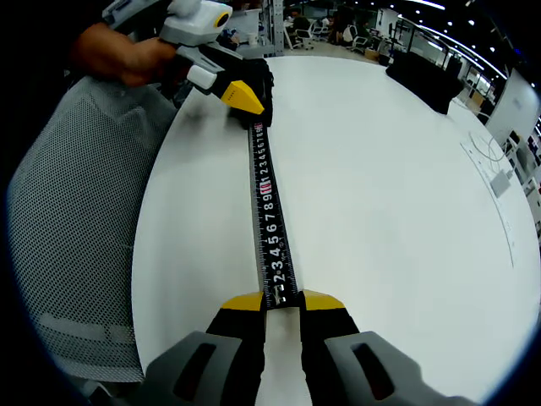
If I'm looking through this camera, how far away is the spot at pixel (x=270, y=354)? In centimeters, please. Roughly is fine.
About 10 cm
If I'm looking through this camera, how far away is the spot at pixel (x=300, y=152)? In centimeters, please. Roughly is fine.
About 19 cm
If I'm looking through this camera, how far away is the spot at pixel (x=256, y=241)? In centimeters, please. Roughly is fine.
About 14 cm
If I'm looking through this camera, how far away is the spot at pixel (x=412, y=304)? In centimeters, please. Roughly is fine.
About 11 cm
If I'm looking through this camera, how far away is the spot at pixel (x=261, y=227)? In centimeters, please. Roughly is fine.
About 14 cm
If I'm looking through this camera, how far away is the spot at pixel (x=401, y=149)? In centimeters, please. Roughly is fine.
About 20 cm
